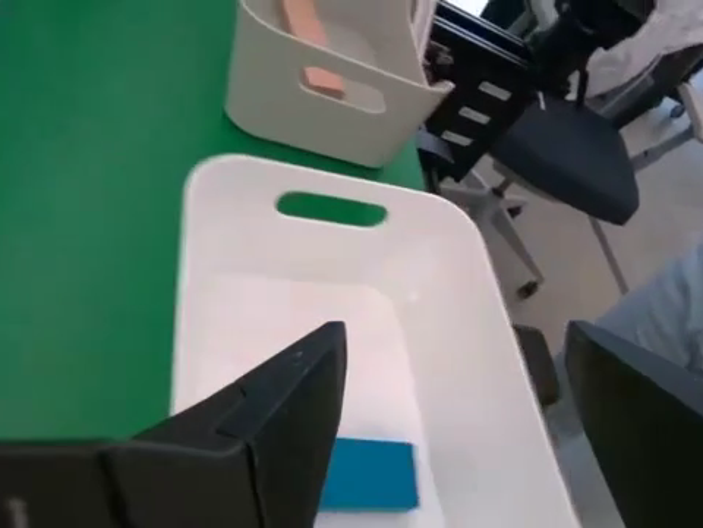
Operator: What left-right and up-down translation of the end effector aligns it with the blue block at column 371, row 477, leaving depth alone? Use a full sentence.
Robot: Getting the TCP in line with the blue block at column 371, row 477 takes 27 millimeters left and 95 millimeters down.
Operator: How far are the gripper fingertips from the white tray at column 451, row 279? Reply in plain English.
Robot: Distance from the fingertips to the white tray at column 451, row 279: 140 millimeters.
Operator: Project the fingertip-to-blue block at column 371, row 477 vector onto the approach axis: how long is it? Use a full sentence.
Robot: The forward offset of the blue block at column 371, row 477 from the gripper's fingertips along the gripper's axis is 60 millimeters.
